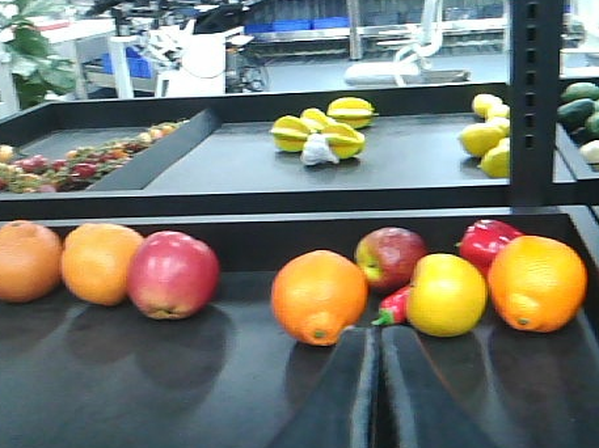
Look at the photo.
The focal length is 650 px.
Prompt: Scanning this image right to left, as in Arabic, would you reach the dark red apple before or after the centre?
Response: after

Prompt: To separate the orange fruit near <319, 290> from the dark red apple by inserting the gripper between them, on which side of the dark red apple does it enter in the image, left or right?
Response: right

